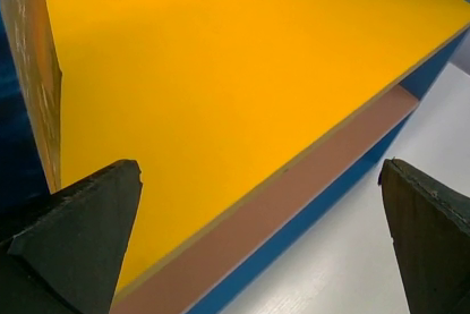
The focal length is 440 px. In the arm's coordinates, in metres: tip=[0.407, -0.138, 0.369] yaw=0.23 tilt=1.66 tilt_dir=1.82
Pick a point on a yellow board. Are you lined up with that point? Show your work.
Yellow board: pixel (240, 66)
Where the gripper would land, going straight down: (227, 274)
Error right in the picture ≈ -0.002 m
Error up in the picture ≈ 0.145 m
Picture right, in the arm's axes = (cos(yaw), sin(yaw)) = (cos(0.23), sin(0.23)) = (0.974, 0.228)
Picture up, in the arm's axes = (-sin(yaw), cos(yaw)) = (-0.228, 0.974)
Move = error right * picture right + error up * picture up = -0.002 * (0.974, 0.228) + 0.145 * (-0.228, 0.974) = (-0.035, 0.141) m
New position = tip + move = (0.407, -0.138) + (-0.035, 0.141) = (0.372, 0.003) m
Length of the move = sqrt((-0.035)^2 + 0.141^2) = 0.145 m
Lined up (within 0.02 m)? 0.145 >= 0.02, so no
